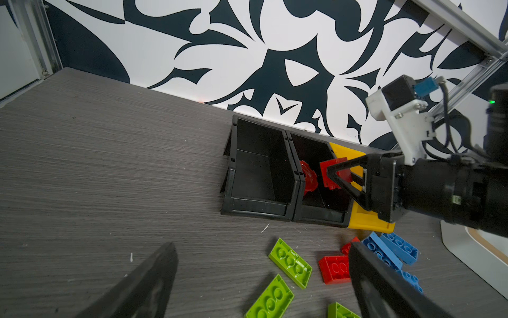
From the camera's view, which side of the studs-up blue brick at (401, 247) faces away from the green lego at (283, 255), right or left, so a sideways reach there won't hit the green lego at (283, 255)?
right
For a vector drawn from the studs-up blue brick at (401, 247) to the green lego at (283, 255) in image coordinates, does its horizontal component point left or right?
left
